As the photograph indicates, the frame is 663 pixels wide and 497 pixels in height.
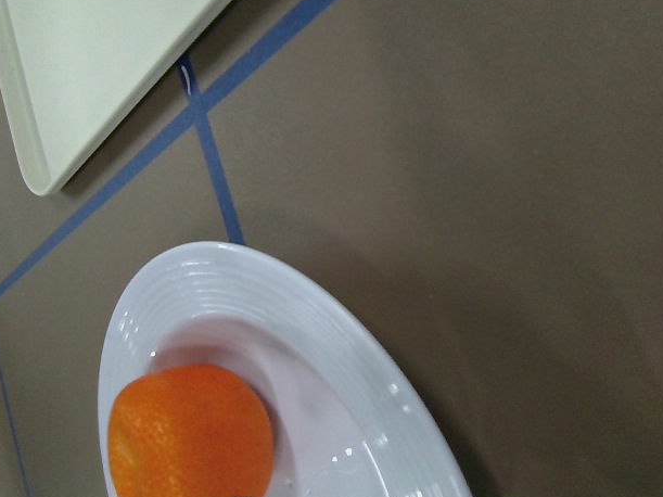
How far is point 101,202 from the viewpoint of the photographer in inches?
12.31

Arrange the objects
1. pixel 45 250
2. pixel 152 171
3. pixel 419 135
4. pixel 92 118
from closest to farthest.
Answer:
1. pixel 419 135
2. pixel 152 171
3. pixel 92 118
4. pixel 45 250

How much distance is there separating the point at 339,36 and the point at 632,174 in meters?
0.108

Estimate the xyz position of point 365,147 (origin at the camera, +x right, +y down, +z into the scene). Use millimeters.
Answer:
(12, -36, 180)

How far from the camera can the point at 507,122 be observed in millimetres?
146

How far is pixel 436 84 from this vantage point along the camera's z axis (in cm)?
15.9

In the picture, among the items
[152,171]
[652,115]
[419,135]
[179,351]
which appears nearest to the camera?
[652,115]

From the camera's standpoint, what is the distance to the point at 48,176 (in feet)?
1.157

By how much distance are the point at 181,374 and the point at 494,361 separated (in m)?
0.124

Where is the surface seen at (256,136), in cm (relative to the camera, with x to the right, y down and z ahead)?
(-3.2, -4.8, 21.5)

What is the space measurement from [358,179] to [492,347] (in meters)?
0.074

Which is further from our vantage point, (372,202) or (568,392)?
(372,202)

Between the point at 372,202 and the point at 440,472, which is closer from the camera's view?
the point at 440,472

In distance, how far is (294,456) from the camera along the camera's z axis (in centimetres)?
20.3

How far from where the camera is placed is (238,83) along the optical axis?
0.219 m

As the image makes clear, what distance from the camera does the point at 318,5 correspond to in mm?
186

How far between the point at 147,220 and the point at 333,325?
16.9cm

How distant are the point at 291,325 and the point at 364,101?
0.082 meters

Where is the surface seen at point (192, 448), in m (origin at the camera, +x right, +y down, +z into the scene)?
(-0.050, 0.073, 0.183)

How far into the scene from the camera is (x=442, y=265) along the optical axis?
0.165 metres

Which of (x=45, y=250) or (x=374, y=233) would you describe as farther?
(x=45, y=250)

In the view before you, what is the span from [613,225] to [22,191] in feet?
1.367

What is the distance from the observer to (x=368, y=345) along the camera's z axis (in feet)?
0.470
